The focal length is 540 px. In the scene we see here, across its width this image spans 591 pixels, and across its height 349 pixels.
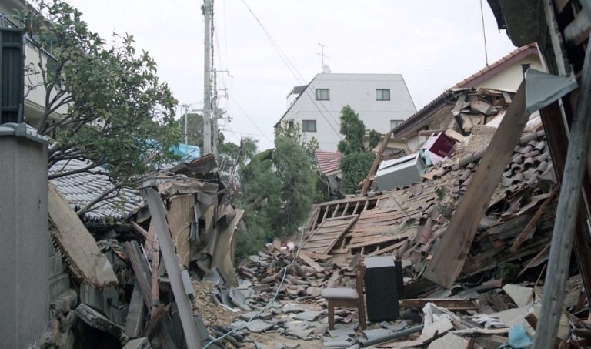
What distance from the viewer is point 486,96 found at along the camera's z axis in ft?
57.4

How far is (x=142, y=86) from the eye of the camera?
670 cm

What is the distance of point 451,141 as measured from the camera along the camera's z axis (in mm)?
17828

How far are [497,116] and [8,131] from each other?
1497 centimetres

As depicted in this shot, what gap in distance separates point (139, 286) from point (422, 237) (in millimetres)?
6614

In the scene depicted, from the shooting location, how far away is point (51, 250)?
5.21 m

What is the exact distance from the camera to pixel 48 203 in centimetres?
536

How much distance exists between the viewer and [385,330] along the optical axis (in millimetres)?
8031

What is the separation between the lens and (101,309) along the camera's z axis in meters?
6.40

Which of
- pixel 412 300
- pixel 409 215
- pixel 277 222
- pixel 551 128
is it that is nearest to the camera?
pixel 551 128

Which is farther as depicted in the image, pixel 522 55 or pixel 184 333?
pixel 522 55

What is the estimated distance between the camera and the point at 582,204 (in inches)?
162

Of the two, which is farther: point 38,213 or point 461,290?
point 461,290

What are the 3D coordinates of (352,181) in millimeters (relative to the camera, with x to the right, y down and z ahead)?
(2711, 332, 25734)

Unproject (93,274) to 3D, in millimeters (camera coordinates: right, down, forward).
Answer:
(-2208, 1093, 5867)

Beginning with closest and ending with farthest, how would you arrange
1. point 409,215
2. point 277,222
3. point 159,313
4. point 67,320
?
point 67,320, point 159,313, point 409,215, point 277,222

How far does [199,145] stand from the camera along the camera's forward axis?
36938mm

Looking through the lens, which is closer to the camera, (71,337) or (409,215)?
(71,337)

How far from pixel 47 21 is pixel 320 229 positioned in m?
11.8

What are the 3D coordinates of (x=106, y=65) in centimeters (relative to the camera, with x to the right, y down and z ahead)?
(-217, -125, 618)

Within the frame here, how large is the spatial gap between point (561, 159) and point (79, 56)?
503cm

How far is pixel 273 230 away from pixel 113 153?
16624mm

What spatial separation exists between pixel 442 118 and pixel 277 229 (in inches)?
322
